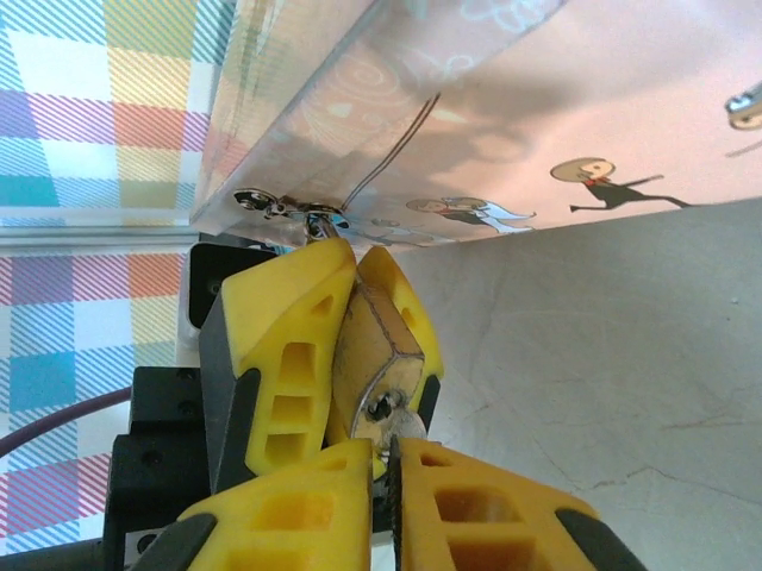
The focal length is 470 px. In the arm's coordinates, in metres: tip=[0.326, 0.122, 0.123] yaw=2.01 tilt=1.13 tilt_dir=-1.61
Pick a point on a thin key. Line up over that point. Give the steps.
Thin key: at (403, 425)
Spot straight below the gripper: (700, 390)
Gap right in the image ≈ -0.012 m
Gap up in the image ≈ 0.002 m
Image right, in the arm's axes = (cos(yaw), sin(yaw)) = (cos(2.01), sin(2.01)) = (-0.425, 0.905)
Image up, in the arm's axes = (-sin(yaw), cos(yaw)) = (-0.905, -0.425)
Move = gap right · image right + gap up · image up = -0.012 · (-0.425, 0.905) + 0.002 · (-0.905, -0.425) = (0.003, -0.012) m
Goal = tip + move = (0.326, 0.122) + (0.003, -0.012) = (0.329, 0.110) m
Distance to move = √(0.003² + (-0.012)²) = 0.012 m
Lined up already (within 0.02 m)? 0.012 < 0.02, so yes
